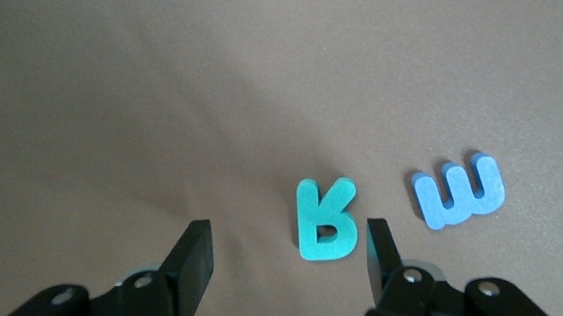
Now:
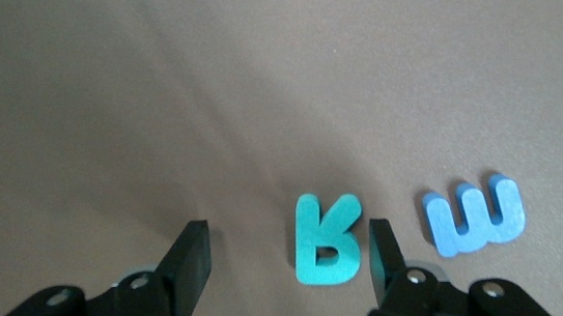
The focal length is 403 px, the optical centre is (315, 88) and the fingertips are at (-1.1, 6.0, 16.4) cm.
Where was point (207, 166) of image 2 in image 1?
[209, 156]
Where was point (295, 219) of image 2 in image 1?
[296, 202]
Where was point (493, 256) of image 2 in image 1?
[478, 227]
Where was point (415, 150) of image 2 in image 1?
[402, 135]
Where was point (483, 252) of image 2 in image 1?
[469, 223]
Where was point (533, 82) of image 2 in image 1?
[507, 67]
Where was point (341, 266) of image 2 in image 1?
[340, 242]
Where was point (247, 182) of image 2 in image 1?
[248, 170]
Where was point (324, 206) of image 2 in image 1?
[322, 189]
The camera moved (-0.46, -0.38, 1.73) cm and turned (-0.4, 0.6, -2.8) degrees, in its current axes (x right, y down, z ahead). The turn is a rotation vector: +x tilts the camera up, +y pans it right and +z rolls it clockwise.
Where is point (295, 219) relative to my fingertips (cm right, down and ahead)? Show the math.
Match in image 1: (296, 202)
Lens distortion: small
Without the rotation = (296, 202) rotated by (0.4, -0.6, 2.8) degrees = (286, 198)
Parallax in y = 198 - 219 = -21 px
Pixels from centre = 198 - 88 = 110 px
Depth = (focal length * move down - pixels from centre * move ahead) / parallax = (403 * (-0.38) - 110 * 1.73) / (-21) = (-153.14 - 190.3) / (-21) = -343.44 / (-21) = 16.4 cm
Right of the camera = (x - centre x) * depth / focal length = (295 - 315) * 16.4 / 403 = -0.8 cm
Down from the camera = (y - centre y) * depth / focal length = (219 - 88) * 16.4 / 403 = 5.3 cm
From the fingertips = (right, down, depth) - fingertips = (-0.8, 5.3, 16.4) - (-1.1, 6.0, 16.4) = (0.3, -0.7, 0.0) cm
Between the fingers? yes
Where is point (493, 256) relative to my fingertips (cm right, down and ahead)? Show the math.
Match in image 1: (478, 227)
Lens distortion: small
Without the rotation = (478, 227) rotated by (0.4, -0.6, 2.8) degrees = (466, 231)
Parallax in x = 466 - 493 = -27 px
Pixels from centre = 466 - 315 = 151 px
Depth = (focal length * move right - pixels from centre * move ahead) / parallax = (403 * (-0.46) - 151 * 1.73) / (-27) = (-185.38 - 261.23) / (-27) = -446.61 / (-27) = 16.5 cm
Right of the camera ~ 7.4 cm
Down from the camera ~ 7.0 cm
From the fingertips = (right, down, depth) - fingertips = (7.4, 7.0, 16.5) - (-1.1, 6.0, 16.4) = (8.5, 1.0, 0.1) cm
Between the fingers? no
